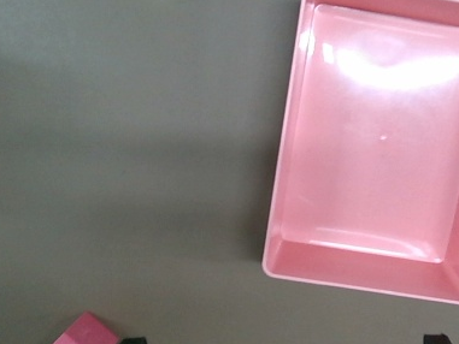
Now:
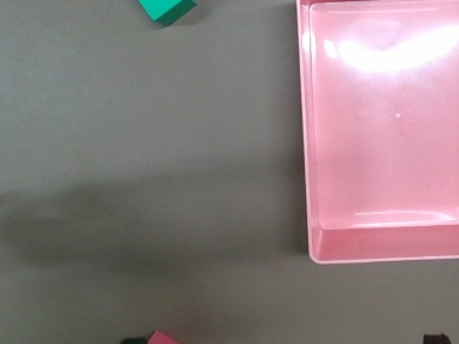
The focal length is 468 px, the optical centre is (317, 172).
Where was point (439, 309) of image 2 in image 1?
out of view
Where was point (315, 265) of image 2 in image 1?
[265, 276]
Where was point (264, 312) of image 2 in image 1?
[203, 313]
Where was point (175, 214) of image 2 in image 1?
[129, 193]
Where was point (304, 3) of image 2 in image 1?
[310, 1]
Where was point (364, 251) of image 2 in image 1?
[320, 272]
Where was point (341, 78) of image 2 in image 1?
[333, 87]
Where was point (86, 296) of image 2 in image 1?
[15, 261]
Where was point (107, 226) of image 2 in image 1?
[54, 191]
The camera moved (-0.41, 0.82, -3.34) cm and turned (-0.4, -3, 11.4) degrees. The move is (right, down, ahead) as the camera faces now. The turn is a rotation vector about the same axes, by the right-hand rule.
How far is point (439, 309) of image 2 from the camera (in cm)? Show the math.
In image 1: out of view, so can't triangulate
Depth by eye ~ 66.1 cm
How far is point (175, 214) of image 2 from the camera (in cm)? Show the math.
In image 1: (129, 193)
Lens distortion: small
Corrected for the turn = (129, 193) rotated by (0.4, 3, -11.4) degrees = (164, 223)
Disparity in x = 164 - 175 = -11 px
Pixels from centre = 164 - 317 = -153 px
Depth = (focal length * move right - pixels from centre * move ahead) / disparity = (468 * (-0.41) - (-153) * (-3.34)) / (-11) = (-191.88 - 511.02) / (-11) = -702.9 / (-11) = 63.9 cm
